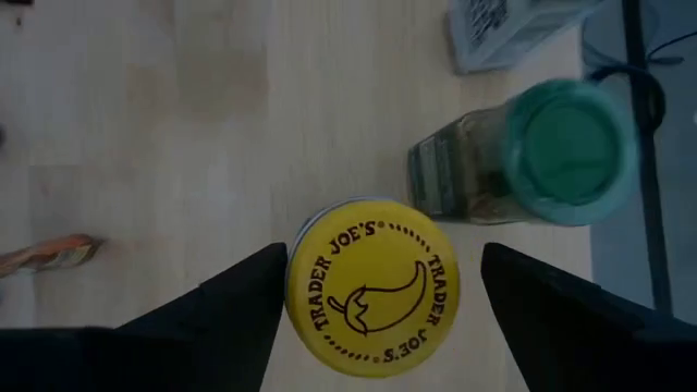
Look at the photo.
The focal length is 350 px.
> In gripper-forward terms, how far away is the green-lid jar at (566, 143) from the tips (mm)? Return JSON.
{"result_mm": 11}
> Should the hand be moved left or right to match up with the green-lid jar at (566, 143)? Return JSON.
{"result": "right"}
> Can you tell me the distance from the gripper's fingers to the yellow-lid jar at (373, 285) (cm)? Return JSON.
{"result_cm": 1.8}
